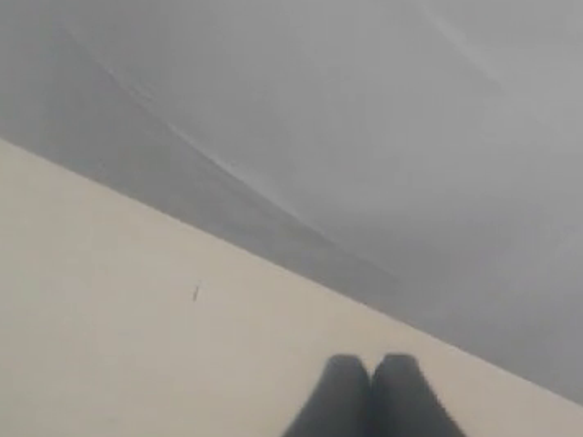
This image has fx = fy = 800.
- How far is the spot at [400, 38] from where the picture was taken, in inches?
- About 32.4 in
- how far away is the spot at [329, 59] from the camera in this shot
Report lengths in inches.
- About 32.7 in
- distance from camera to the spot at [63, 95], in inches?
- About 32.5 in
